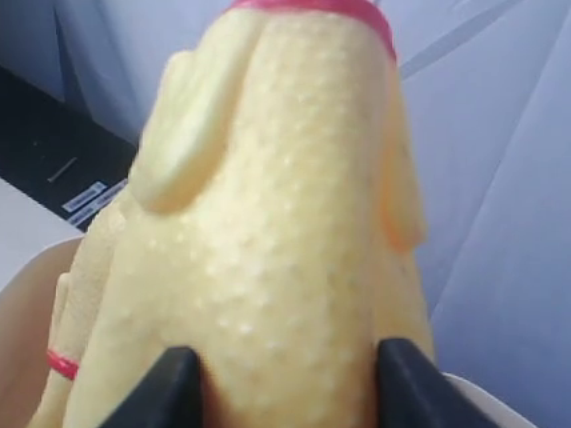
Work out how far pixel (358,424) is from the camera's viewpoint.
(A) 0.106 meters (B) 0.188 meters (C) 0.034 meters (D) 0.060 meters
A
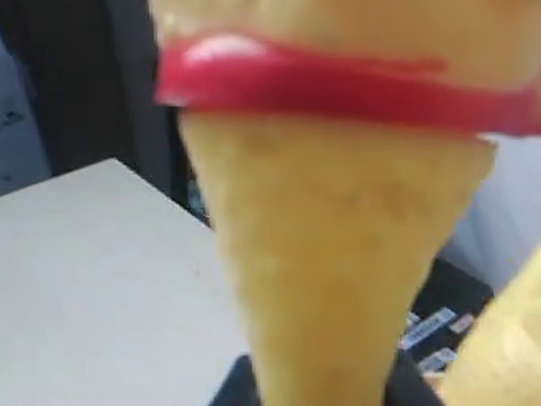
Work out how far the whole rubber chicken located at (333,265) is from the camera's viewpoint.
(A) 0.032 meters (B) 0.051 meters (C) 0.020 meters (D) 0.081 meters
D
